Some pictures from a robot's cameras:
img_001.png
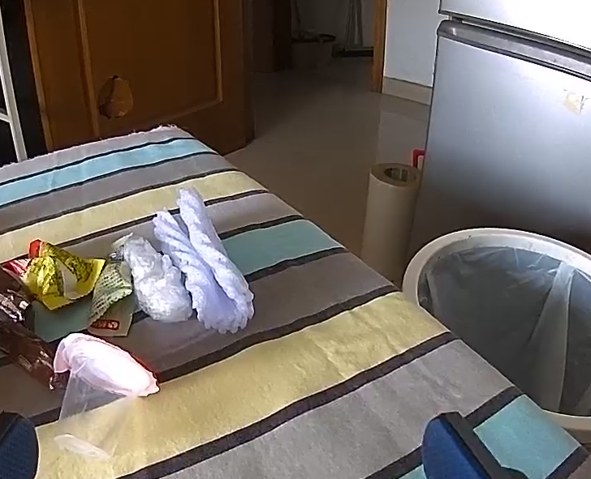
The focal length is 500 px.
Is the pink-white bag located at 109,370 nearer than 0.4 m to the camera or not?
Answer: Yes.
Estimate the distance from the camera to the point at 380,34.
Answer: Roughly 2.52 m.
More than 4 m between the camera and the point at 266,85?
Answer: No.
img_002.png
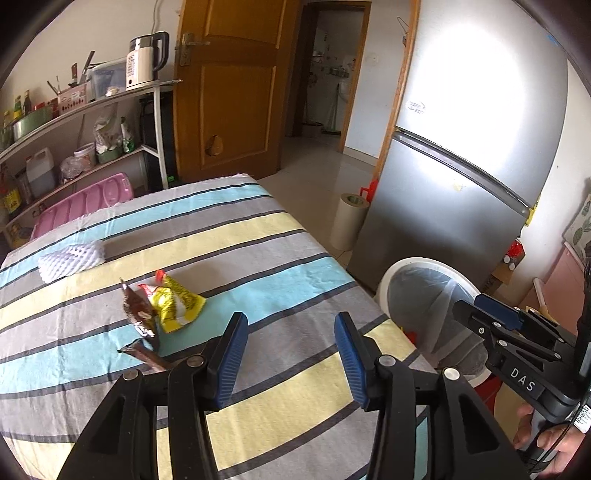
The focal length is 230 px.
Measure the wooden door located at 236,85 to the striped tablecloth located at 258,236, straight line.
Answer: Roughly 1.16 m.
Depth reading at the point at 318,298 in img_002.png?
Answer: Roughly 0.22 m.
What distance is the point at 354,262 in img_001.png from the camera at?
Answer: Roughly 0.33 m.
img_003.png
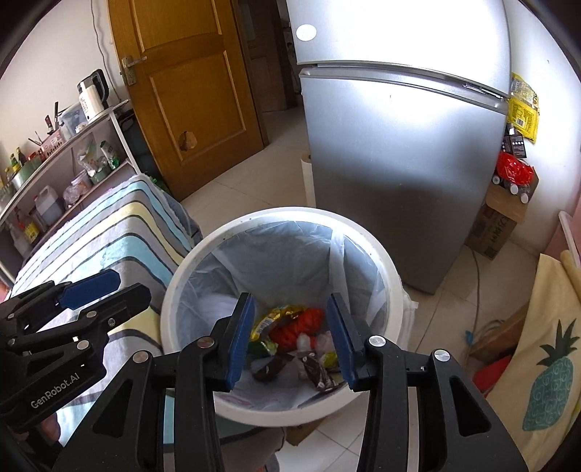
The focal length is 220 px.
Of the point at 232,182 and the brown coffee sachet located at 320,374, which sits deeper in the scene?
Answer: The point at 232,182.
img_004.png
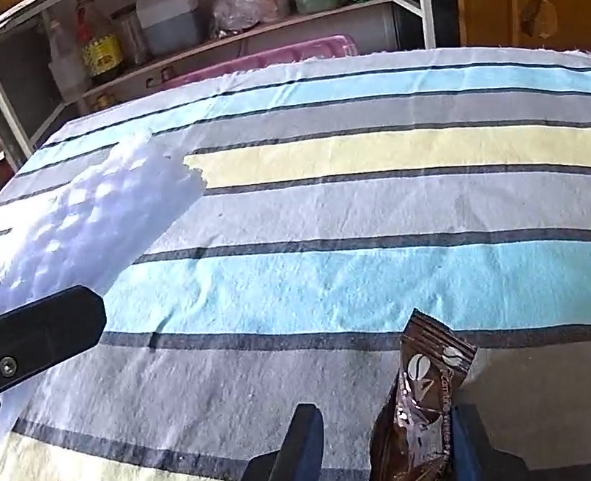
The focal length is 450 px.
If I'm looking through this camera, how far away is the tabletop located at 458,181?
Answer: Roughly 0.21 m.
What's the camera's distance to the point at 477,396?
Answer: Roughly 0.12 m.
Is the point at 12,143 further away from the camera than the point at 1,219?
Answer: Yes.
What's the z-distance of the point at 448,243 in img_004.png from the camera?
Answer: Roughly 0.18 m.
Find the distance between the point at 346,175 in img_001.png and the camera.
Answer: Roughly 1.68 m.
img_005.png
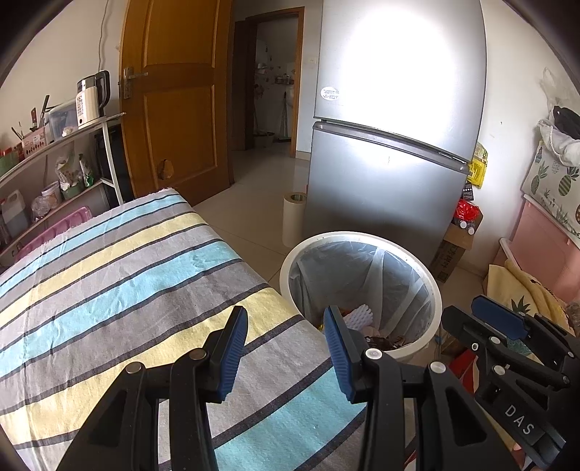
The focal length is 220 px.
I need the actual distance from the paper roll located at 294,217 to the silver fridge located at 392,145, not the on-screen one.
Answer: Roughly 0.57 m.
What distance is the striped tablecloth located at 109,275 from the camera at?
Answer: Roughly 0.22 m.
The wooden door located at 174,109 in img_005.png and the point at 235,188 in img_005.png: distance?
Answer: Roughly 0.81 m.
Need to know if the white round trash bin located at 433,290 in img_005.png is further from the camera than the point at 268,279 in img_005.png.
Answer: No.
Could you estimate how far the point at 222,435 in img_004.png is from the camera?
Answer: Roughly 0.14 m.
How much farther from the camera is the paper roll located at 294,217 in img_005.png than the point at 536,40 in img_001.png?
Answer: 0.36 m.
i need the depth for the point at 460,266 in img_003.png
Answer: Roughly 0.65 m.
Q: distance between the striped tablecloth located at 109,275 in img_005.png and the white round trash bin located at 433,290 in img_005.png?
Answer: Roughly 0.45 m.
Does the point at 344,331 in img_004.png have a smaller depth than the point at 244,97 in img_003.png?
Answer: Yes.
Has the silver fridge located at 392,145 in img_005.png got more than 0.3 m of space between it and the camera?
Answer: Yes.
